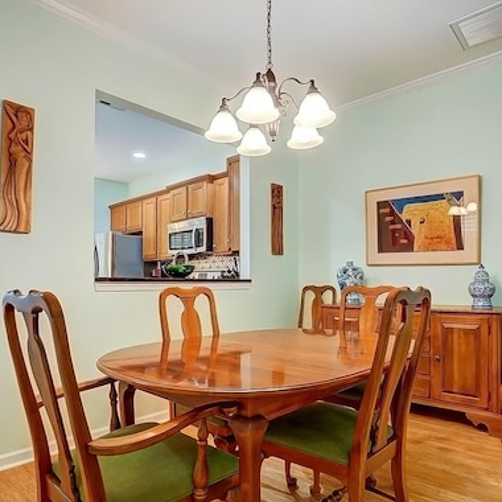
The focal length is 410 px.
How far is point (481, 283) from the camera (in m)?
2.977
